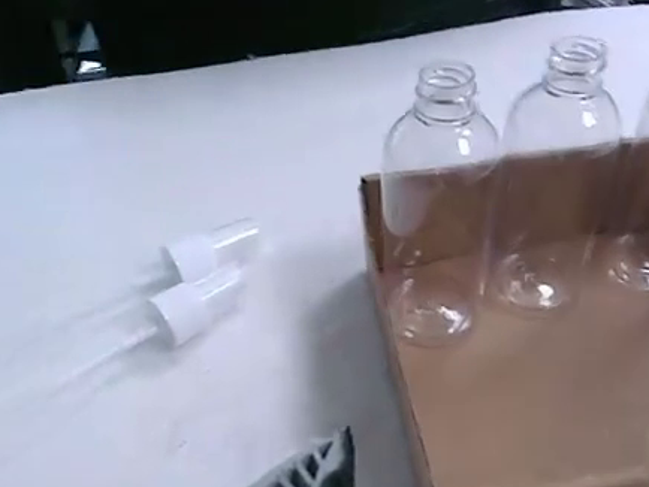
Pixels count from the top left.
The cap at pixel (187,309) measures 2.5 cm across.
At its longest, the cap at pixel (187,309) measures roughly 4.7 cm.
Out of the cap at pixel (187,309) and the bottle at pixel (437,148), the one further from the camera is the cap.
By my estimate, the cardboard box at pixel (533,417) is 31.5 cm from the camera.
